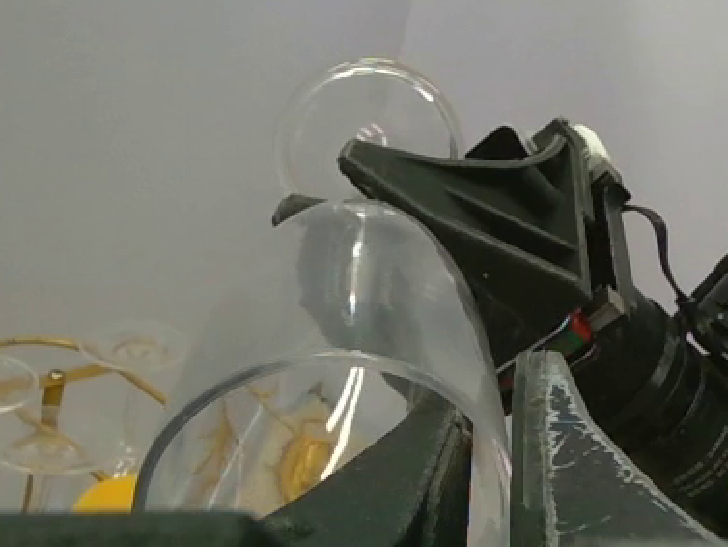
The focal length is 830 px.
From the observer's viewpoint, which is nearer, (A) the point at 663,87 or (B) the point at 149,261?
(A) the point at 663,87

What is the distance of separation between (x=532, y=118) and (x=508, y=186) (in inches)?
28.31

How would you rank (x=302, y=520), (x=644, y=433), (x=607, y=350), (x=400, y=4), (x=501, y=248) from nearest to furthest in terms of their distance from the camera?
(x=302, y=520) < (x=501, y=248) < (x=607, y=350) < (x=644, y=433) < (x=400, y=4)

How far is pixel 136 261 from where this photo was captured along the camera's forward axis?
90.0 cm

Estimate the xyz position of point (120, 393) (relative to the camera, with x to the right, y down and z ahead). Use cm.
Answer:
(-14.8, 7.5, 57.7)

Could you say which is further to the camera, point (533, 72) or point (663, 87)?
point (533, 72)

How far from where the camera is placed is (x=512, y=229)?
0.244 m

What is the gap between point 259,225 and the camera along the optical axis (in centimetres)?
100.7

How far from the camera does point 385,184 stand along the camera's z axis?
0.223m

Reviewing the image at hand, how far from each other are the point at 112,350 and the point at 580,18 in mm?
601

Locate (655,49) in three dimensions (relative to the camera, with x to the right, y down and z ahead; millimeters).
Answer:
(310, -241, 841)

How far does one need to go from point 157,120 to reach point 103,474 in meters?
0.455

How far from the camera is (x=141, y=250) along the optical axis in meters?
0.899

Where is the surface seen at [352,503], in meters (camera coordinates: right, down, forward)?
(-0.001, 0.023, 0.086)

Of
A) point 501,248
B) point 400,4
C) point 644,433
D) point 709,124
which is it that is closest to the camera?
point 501,248

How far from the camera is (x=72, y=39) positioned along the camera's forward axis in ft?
2.467

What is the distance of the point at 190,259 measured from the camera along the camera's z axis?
954 mm

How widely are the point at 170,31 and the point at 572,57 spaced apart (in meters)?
0.418

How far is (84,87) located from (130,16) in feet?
0.244

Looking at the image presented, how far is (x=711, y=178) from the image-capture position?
0.816 m

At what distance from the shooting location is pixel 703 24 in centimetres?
80.0

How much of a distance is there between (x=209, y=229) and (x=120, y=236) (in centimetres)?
10.5
